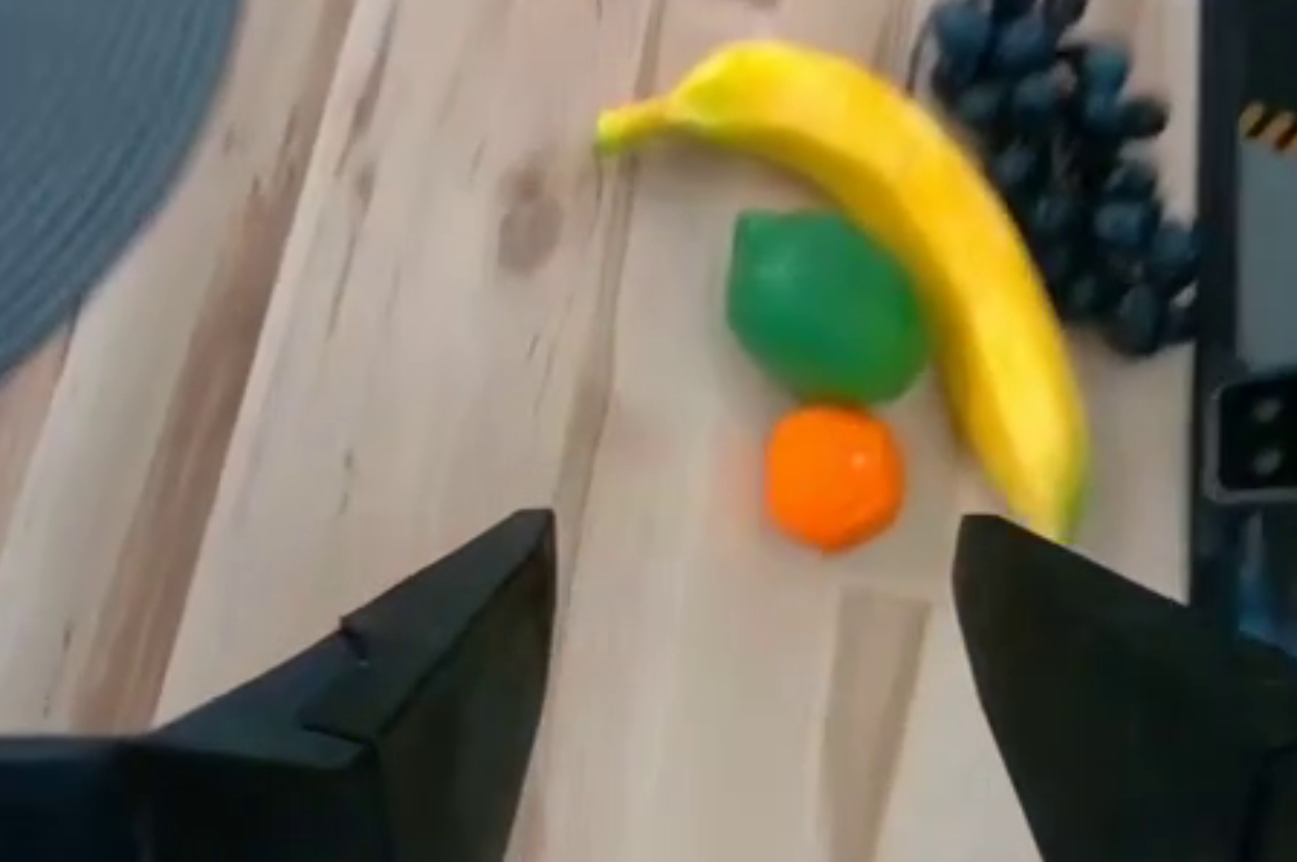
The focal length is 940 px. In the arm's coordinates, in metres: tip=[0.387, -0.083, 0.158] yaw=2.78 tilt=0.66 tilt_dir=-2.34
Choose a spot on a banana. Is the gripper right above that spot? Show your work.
Banana: pixel (777, 99)
Going straight down, the gripper lands at: (552, 602)
Error right in the image ≈ 0.058 m
Error up in the image ≈ 0.149 m
Image right, in the arm's axes = (cos(yaw), sin(yaw)) = (cos(2.78), sin(2.78)) = (-0.935, 0.354)
Image up, in the arm's axes = (-sin(yaw), cos(yaw)) = (-0.354, -0.935)
Move = error right × image right + error up × image up = 0.058 × (-0.935, 0.354) + 0.149 × (-0.354, -0.935) = (-0.107, -0.119) m
Target = tip + move = (0.387, -0.083) + (-0.107, -0.119) = (0.280, -0.202) m
Length of the move = √((-0.107)² + (-0.119)²) = 0.160 m
Lined up (within 0.02 m)? 0.160 ≥ 0.02, so no
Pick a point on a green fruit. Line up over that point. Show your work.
Green fruit: pixel (829, 328)
Going straight down, the gripper lands at: (552, 602)
Error right in the image ≈ 0.071 m
Error up in the image ≈ 0.076 m
Image right, in the arm's axes = (cos(yaw), sin(yaw)) = (cos(2.78), sin(2.78)) = (-0.935, 0.354)
Image up, in the arm's axes = (-sin(yaw), cos(yaw)) = (-0.354, -0.935)
Move = error right × image right + error up × image up = 0.071 × (-0.935, 0.354) + 0.076 × (-0.354, -0.935) = (-0.093, -0.046) m
Target = tip + move = (0.387, -0.083) + (-0.093, -0.046) = (0.294, -0.129) m
Length of the move = √((-0.093)² + (-0.046)²) = 0.104 m
Lined up already (within 0.02 m)? 0.104 ≥ 0.02, so no
